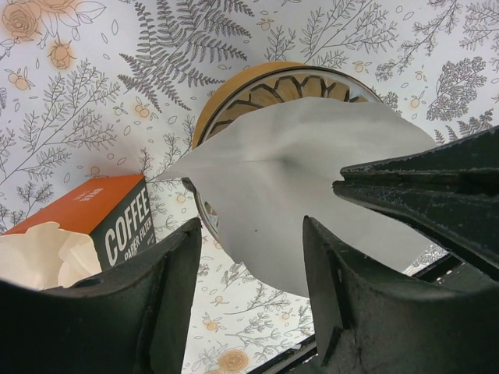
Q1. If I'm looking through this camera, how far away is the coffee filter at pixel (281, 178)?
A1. 166 millimetres.

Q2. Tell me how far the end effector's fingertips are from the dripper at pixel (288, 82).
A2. 72 millimetres.

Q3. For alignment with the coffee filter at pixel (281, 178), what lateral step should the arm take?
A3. 17 millimetres right.

